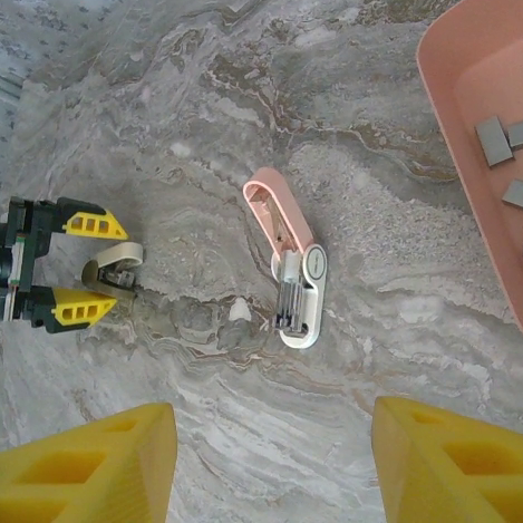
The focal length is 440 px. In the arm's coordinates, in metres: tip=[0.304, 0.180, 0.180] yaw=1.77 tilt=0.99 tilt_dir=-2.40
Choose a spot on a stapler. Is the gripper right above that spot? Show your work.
Stapler: pixel (290, 267)
Spot straight below the gripper: (478, 413)
Gap right in the picture ≈ -0.091 m
Gap up in the picture ≈ 0.090 m
Picture right, in the arm's axes = (cos(yaw), sin(yaw)) = (cos(1.77), sin(1.77)) = (-0.198, 0.980)
Picture up, in the arm's axes = (-sin(yaw), cos(yaw)) = (-0.980, -0.198)
Move = gap right × picture right + gap up × picture up = -0.091 × (-0.198, 0.980) + 0.090 × (-0.980, -0.198) = (-0.070, -0.107) m
Goal = tip + move = (0.304, 0.180) + (-0.070, -0.107) = (0.234, 0.073) m
Distance to move = √((-0.070)² + (-0.107)²) = 0.128 m
Lined up (within 0.02 m)? 0.128 ≥ 0.02, so no
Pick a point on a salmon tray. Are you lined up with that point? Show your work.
Salmon tray: pixel (513, 55)
Spot straight below the gripper: (478, 413)
Gap right in the picture ≈ 0.054 m
Gap up in the picture ≈ 0.186 m
Picture right, in the arm's axes = (cos(yaw), sin(yaw)) = (cos(1.77), sin(1.77)) = (-0.198, 0.980)
Picture up, in the arm's axes = (-sin(yaw), cos(yaw)) = (-0.980, -0.198)
Move = gap right × picture right + gap up × picture up = 0.054 × (-0.198, 0.980) + 0.186 × (-0.980, -0.198) = (-0.193, 0.016) m
Goal = tip + move = (0.304, 0.180) + (-0.193, 0.016) = (0.111, 0.196) m
Distance to move = √((-0.193)² + 0.016²) = 0.194 m
Lined up (within 0.02 m)? 0.194 ≥ 0.02, so no
